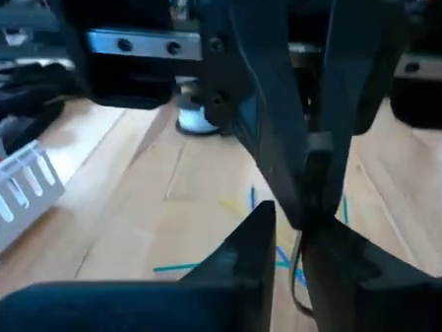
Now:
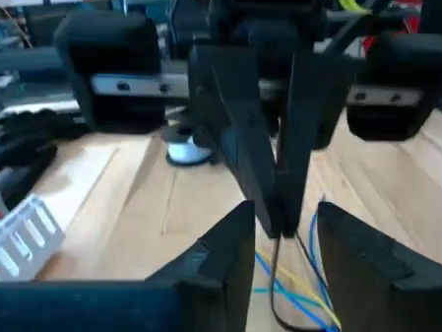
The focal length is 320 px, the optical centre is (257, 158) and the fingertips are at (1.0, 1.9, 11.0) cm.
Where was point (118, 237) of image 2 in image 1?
[120, 198]
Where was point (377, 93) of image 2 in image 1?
[434, 64]
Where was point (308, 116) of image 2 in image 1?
[353, 74]
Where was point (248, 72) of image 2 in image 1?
[276, 17]
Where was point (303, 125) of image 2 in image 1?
[346, 83]
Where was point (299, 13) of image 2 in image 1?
out of view
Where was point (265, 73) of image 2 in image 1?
[295, 35]
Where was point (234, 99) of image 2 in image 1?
[258, 51]
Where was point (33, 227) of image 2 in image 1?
[32, 175]
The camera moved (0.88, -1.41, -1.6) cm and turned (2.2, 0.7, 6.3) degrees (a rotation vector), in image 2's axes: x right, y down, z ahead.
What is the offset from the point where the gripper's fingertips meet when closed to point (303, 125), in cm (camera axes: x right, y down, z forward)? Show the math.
In image 1: (346, 83)
Lens distortion: small
With the camera's turn undone = (346, 83) rotated by (-2.2, -0.7, -6.3) degrees = (333, 87)
Disparity in y = 87 - 125 = -38 px
Pixels from centre = 87 - 158 = -71 px
Depth = (focal length · move down - pixels from centre · move ahead) / disparity = (320 · (-1.41) - (-71) · (-1.6)) / (-38) = (-451.2 - 113.6) / (-38) = -564.8 / (-38) = 14.9 cm
Right of the camera = (x - centre x) · depth / focal length = (303 - 257) · 14.9 / 320 = 2.1 cm
Down from the camera = (y - centre y) · depth / focal length = (125 - 158) · 14.9 / 320 = -1.5 cm
Offset = (right, down, depth) - fingertips = (2.1, -1.5, 14.9) - (1.0, 1.9, 11.0) = (1.1, -3.4, 3.9) cm
Would the fingertips close on that exact spot? no
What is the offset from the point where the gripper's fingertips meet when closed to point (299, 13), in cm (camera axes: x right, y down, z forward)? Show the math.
In image 1: out of view, so can't triangulate
Depth by eye ≈ 15.7 cm
Right of the camera = (x - centre x) · depth / focal length = (299 - 257) · 15.7 / 320 = 2.1 cm
Down from the camera = (y - centre y) · depth / focal length = (13 - 158) · 15.7 / 320 = -7.1 cm
Offset = (right, down, depth) - fingertips = (2.1, -7.1, 15.7) - (1.0, 1.9, 11.0) = (1.1, -9.0, 4.7) cm
Would the fingertips close on that exact spot? no
